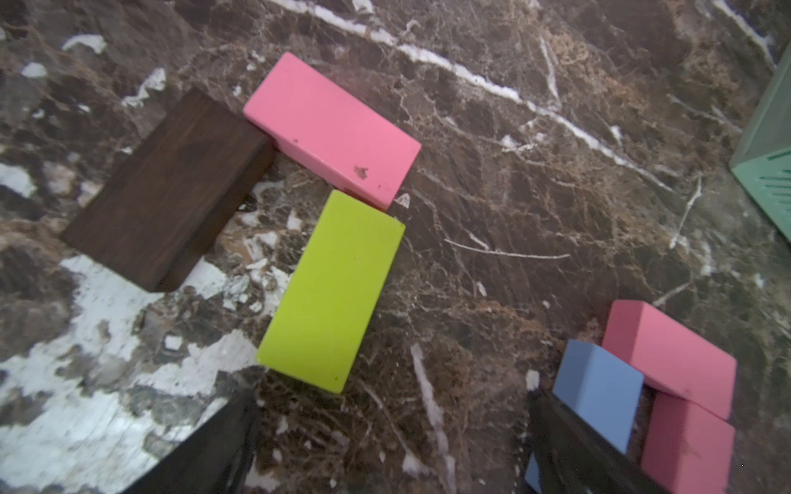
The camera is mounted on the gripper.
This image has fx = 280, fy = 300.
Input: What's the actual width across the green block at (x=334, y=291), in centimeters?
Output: My estimate is 3.0 centimeters.
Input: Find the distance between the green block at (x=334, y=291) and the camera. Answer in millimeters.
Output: Close to 96 millimeters.
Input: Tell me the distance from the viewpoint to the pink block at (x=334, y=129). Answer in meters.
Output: 0.103 meters, roughly.
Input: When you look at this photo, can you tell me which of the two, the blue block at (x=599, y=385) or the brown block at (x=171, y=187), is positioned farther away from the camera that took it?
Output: The blue block, I'd say.
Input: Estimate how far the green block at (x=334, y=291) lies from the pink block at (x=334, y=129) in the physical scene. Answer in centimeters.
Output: Straight line: 5.6 centimeters.
